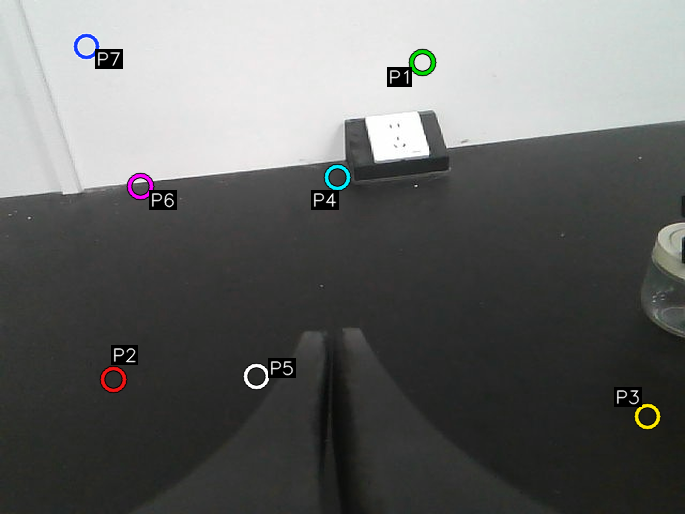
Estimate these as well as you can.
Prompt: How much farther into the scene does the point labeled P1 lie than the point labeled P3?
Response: 16 inches

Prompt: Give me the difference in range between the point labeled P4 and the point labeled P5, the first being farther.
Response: 14 inches

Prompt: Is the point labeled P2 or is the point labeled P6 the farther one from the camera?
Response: The point labeled P6

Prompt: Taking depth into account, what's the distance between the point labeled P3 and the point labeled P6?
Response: 28 inches

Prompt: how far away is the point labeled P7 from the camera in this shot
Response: 29 inches

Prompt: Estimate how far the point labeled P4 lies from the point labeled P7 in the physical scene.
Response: 16 inches

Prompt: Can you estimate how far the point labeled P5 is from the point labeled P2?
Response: 5 inches

